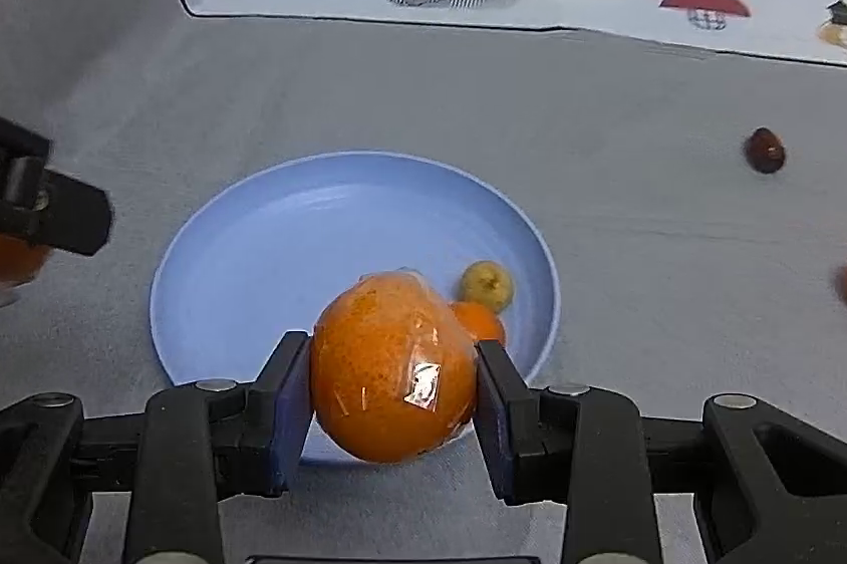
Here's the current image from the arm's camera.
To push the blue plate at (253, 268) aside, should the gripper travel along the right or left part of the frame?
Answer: left
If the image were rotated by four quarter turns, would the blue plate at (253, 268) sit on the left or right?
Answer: left
